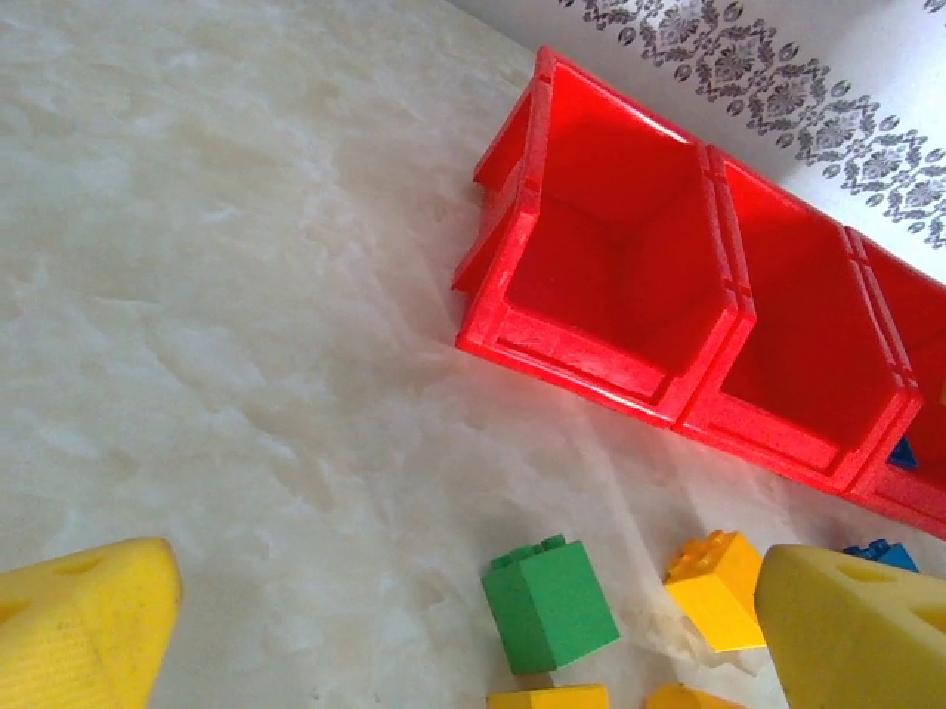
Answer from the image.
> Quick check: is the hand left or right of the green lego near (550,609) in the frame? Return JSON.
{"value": "left"}
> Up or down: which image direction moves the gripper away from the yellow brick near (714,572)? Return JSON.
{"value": "up"}
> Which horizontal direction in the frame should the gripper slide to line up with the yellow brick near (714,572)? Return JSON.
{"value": "right"}
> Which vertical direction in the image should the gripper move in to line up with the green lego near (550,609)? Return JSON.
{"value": "down"}
